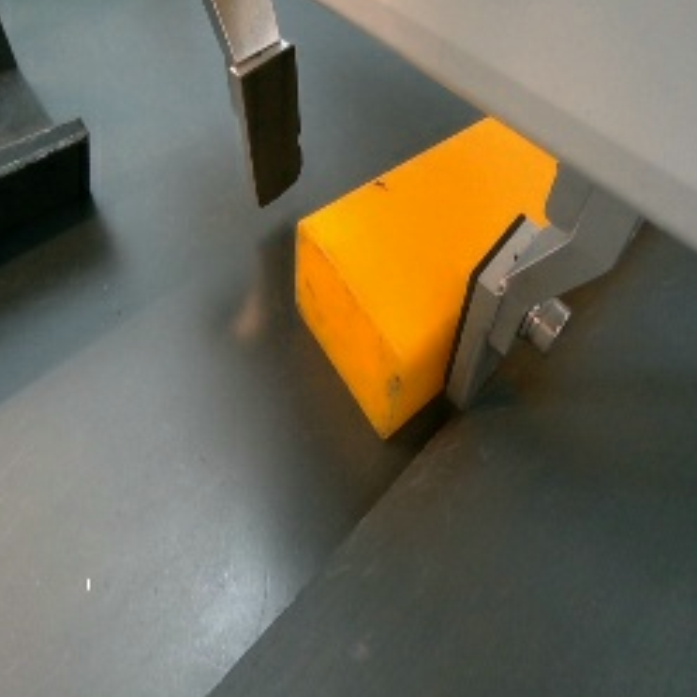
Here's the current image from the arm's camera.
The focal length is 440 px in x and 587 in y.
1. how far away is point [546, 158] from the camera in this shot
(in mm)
About 168 millimetres.
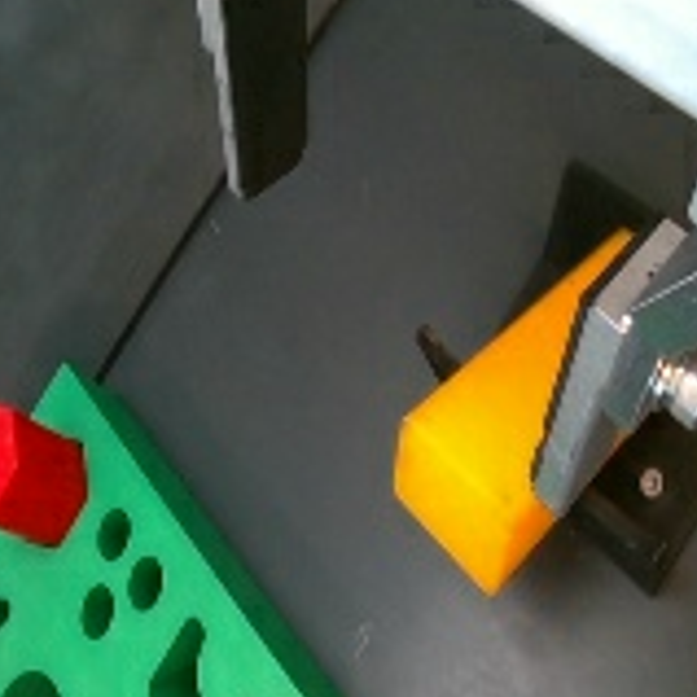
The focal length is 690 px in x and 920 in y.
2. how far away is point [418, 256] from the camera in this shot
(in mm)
About 402 millimetres.
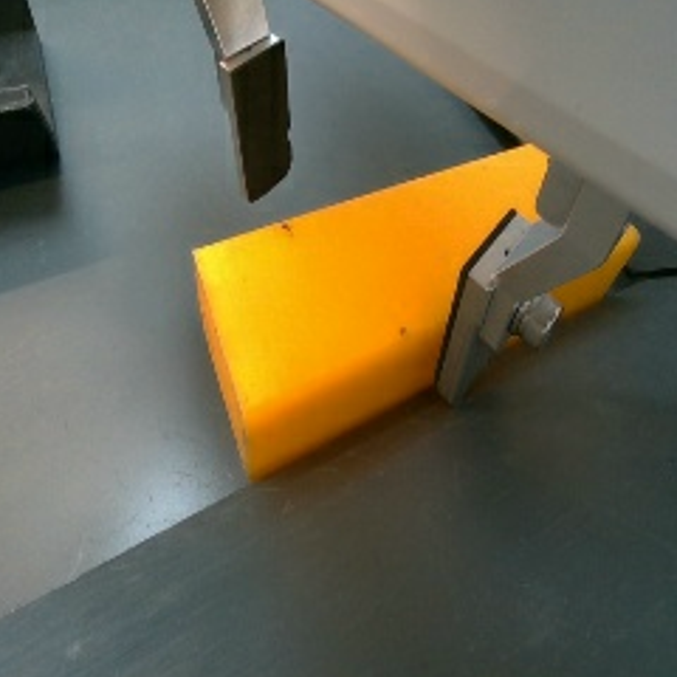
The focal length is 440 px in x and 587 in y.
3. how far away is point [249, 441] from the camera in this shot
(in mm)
About 114 millimetres.
